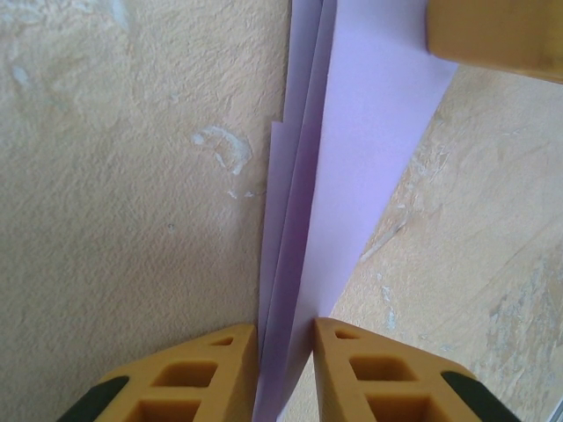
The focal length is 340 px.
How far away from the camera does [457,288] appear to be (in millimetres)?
147

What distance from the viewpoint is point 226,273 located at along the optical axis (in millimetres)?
87

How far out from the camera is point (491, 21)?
0.067 meters

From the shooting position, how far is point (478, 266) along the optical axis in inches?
6.06

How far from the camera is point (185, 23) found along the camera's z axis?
2.87 inches

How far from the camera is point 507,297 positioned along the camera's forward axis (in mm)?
174

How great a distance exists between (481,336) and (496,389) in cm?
4.3

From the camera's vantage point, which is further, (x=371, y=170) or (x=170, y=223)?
(x=371, y=170)

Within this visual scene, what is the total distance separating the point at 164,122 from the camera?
0.074 meters

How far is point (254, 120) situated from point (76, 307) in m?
0.057

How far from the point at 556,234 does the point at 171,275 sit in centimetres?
21.9

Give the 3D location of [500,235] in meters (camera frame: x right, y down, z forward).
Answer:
(0.105, 0.012, 0.161)

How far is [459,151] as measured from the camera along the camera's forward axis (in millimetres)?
133

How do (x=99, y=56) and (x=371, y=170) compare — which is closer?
(x=99, y=56)

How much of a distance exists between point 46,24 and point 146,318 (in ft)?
0.202

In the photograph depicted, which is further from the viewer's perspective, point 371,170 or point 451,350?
point 451,350

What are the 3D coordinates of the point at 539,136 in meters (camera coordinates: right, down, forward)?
(0.129, -0.036, 0.167)

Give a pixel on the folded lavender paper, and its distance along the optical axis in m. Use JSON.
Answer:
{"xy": [352, 175], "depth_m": 0.097}
